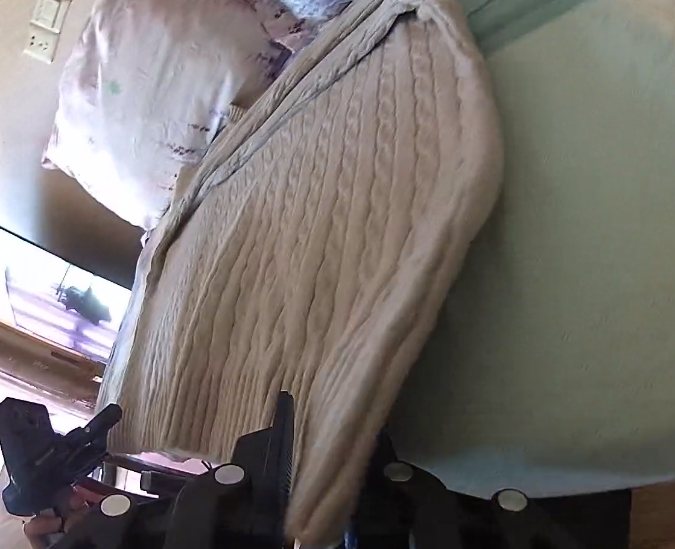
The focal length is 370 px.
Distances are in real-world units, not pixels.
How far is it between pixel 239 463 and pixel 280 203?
18.5cm

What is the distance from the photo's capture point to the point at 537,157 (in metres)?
0.112

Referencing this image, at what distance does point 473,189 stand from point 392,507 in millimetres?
95

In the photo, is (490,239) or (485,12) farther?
(485,12)

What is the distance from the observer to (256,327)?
195mm

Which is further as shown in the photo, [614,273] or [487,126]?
[487,126]

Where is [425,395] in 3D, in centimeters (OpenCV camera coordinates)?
(2.9, 3.9, 11.4)

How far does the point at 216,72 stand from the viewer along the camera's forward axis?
0.449 m

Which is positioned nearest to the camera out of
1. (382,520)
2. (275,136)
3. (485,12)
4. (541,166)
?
(382,520)

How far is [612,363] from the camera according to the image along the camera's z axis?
7.1 cm

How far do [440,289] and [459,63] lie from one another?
0.121 metres

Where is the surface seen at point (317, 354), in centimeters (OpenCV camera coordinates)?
(-0.8, 3.2, 14.8)

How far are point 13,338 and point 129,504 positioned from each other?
12.630 ft

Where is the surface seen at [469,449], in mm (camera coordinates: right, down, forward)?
(39, 49, 95)

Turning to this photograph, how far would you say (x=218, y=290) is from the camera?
0.240 metres

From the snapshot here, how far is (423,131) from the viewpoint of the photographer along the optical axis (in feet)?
0.516

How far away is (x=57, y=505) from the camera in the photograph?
9.64 inches

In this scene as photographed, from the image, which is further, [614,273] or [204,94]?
[204,94]

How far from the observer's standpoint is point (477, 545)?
6.1 cm

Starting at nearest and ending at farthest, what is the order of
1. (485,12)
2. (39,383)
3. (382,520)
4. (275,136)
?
(382,520)
(485,12)
(275,136)
(39,383)

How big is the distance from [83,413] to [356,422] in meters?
3.983

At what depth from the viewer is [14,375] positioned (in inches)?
98.94

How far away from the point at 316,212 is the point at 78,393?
3.816 meters
